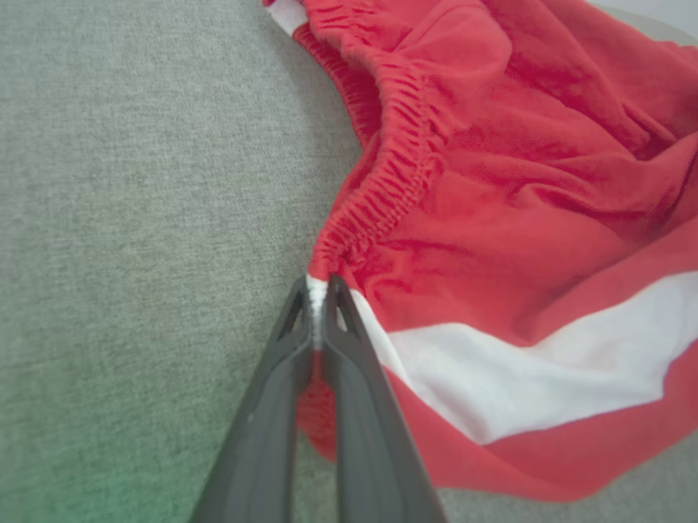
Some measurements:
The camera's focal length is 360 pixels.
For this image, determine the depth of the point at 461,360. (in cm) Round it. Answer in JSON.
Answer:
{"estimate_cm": 11}
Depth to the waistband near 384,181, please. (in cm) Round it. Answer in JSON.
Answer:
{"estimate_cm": 12}
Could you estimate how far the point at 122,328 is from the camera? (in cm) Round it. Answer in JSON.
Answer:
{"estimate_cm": 9}
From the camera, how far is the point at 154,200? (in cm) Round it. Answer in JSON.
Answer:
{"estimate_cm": 11}
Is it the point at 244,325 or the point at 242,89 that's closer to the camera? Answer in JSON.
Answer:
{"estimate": "point at 244,325"}
